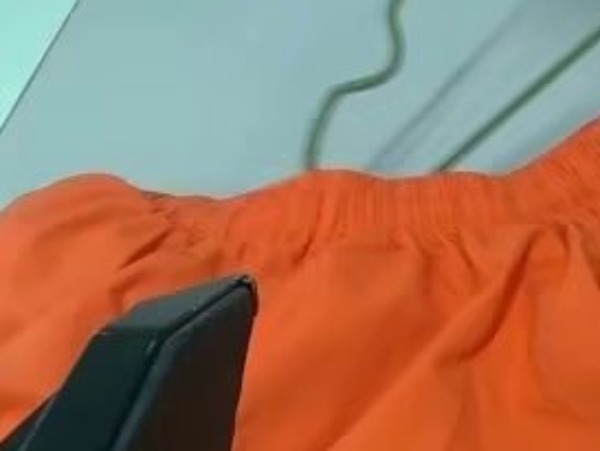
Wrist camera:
Prompt: Need to know the nearer one: point (x=453, y=430) or point (x=440, y=249).
Response: Point (x=453, y=430) sits closer.

Prompt: Need to know the nearer one: point (x=524, y=425) or point (x=91, y=320).
Response: Point (x=524, y=425) sits closer.

Prompt: Need to know the nearer one: point (x=387, y=240) or the shorts @ (x=480, y=394).
Response: The shorts @ (x=480, y=394) sits closer.

Prompt: What depth would a depth sensor at the camera report for point (x=557, y=304)?
Response: Close to 26.8 cm.

Prompt: If you stretched a string from point (x=91, y=320) straight to the shorts @ (x=480, y=394), how long would it be?
Response: approx 14.2 cm

Prompt: Find the real distance, not the image one, between point (x=524, y=425) and point (x=387, y=240).
Response: Roughly 8.7 cm.

Prompt: Point (x=445, y=322): less than 70 cm from camera? Write 1 for yes and 0 for no.
Response: 1

